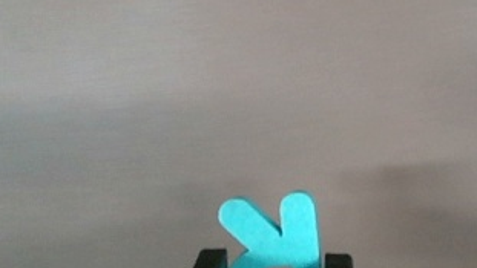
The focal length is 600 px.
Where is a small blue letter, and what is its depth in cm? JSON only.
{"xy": [292, 245], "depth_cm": 14.6}
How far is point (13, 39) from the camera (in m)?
0.246
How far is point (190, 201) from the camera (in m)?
0.235
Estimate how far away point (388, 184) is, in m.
0.224
